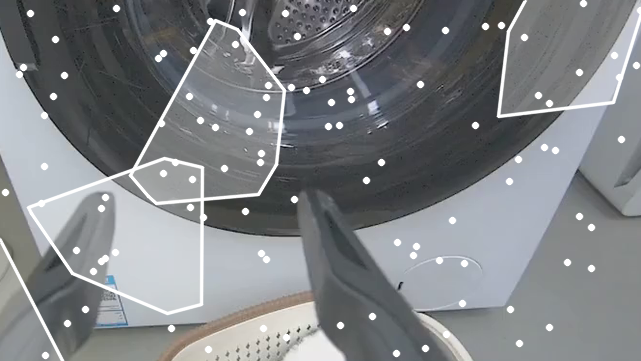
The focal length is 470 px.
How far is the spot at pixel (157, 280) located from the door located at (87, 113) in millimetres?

263 mm

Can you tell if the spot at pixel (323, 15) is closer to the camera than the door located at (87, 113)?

No

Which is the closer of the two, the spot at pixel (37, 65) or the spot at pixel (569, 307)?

The spot at pixel (37, 65)

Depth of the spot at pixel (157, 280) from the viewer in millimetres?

570 mm

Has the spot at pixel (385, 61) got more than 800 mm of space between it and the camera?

No

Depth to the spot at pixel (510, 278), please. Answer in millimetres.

682 mm

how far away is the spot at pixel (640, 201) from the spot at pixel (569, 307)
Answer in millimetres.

266 mm

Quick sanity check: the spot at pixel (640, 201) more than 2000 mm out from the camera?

No

